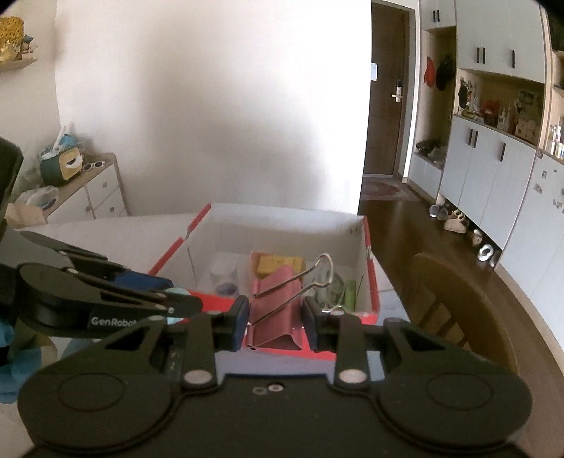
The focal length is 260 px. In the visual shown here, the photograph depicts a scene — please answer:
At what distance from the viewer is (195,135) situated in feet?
3.693

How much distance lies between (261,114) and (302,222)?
0.855m

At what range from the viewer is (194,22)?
81.4 cm

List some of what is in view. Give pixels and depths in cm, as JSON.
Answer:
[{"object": "dusty-pink metal binder clip", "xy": [278, 306], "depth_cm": 13.4}, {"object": "table", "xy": [398, 303], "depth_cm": 39.1}]

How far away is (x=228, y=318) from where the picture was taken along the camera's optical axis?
0.341 feet

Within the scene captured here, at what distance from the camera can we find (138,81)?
3.079 feet

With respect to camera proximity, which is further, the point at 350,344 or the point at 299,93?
the point at 299,93

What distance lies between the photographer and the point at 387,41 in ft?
6.639

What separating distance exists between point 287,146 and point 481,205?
64.39 inches

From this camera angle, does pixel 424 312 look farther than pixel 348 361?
Yes

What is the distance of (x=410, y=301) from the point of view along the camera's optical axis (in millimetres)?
514

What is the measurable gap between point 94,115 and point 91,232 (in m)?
0.855

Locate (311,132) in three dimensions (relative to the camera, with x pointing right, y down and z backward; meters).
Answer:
(0.168, -0.504, -1.150)

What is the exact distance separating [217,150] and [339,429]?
4.132ft

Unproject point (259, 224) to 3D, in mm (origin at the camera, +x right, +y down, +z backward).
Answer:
(-29, -26, -461)

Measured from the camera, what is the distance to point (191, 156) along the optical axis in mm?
1184

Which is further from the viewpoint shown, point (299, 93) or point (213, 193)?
point (213, 193)

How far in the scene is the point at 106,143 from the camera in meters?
1.087
